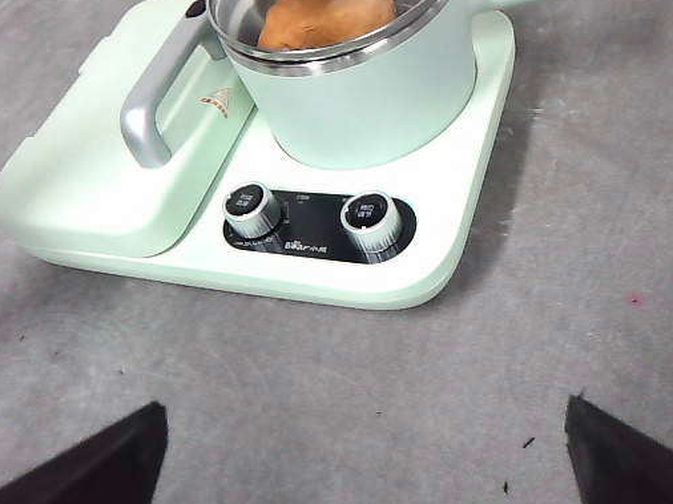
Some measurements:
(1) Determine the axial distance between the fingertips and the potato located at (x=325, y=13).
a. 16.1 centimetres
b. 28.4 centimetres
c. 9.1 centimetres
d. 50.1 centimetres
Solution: b.
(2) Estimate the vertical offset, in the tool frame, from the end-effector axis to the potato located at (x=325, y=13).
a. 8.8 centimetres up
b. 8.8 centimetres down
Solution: a.
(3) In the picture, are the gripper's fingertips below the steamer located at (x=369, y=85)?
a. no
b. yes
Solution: b.
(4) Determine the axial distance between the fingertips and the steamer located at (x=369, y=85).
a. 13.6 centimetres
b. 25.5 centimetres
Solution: b.
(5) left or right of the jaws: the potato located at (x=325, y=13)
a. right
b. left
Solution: b.
